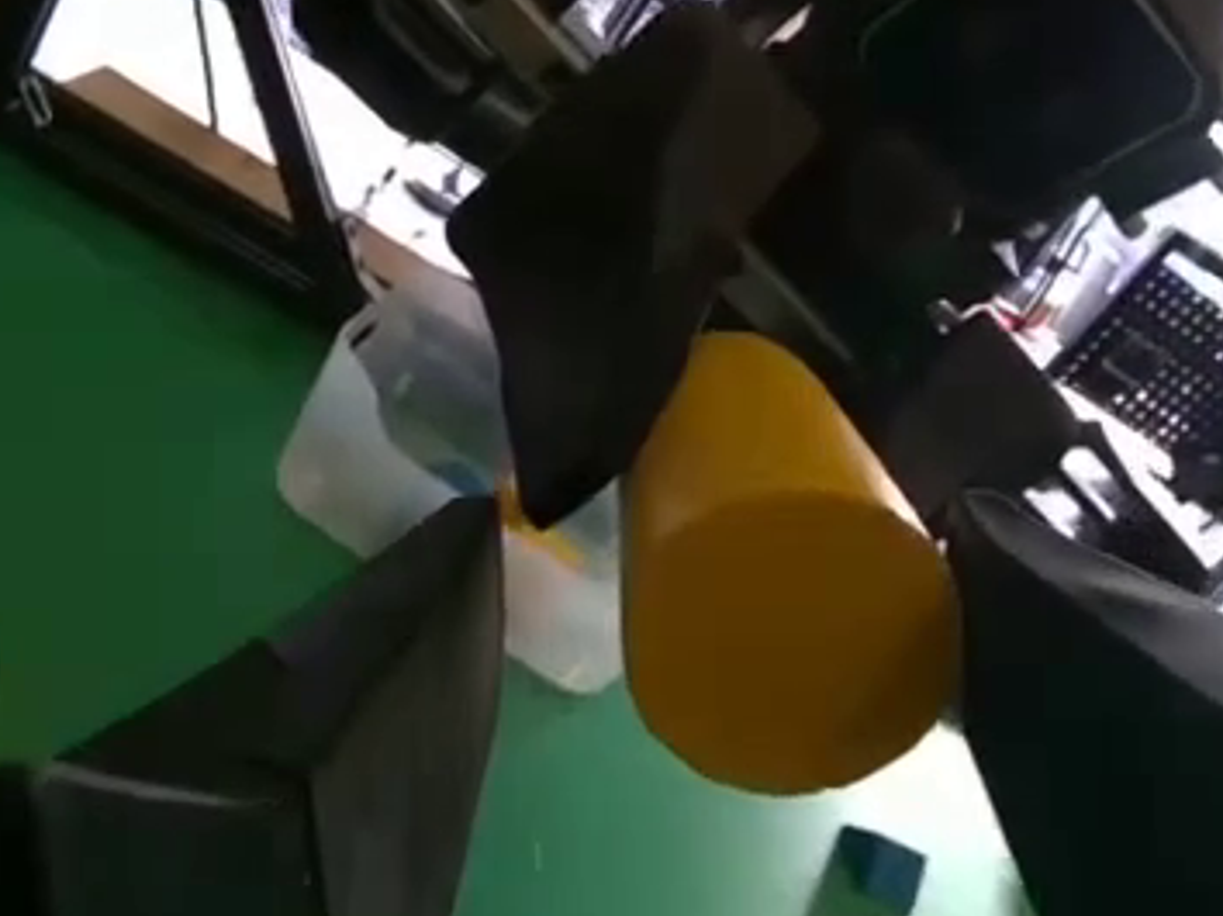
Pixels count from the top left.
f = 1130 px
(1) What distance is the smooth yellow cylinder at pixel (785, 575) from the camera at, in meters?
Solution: Its depth is about 0.097 meters.
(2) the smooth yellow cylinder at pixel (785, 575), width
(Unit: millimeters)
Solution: Roughly 27 millimeters.
